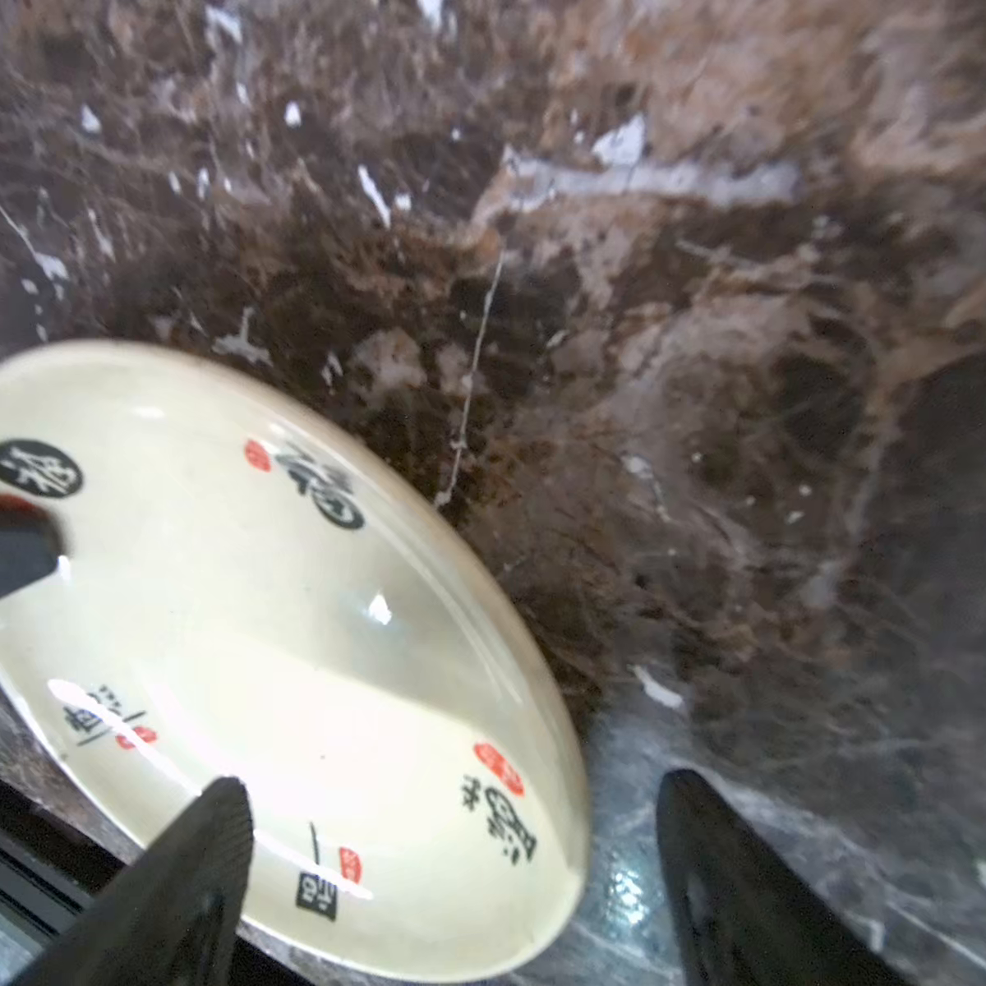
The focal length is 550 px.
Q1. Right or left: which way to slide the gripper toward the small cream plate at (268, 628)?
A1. left

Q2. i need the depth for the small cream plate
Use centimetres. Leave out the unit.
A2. 12.4

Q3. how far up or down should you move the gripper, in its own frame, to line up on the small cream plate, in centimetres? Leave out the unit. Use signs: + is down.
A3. -0.5

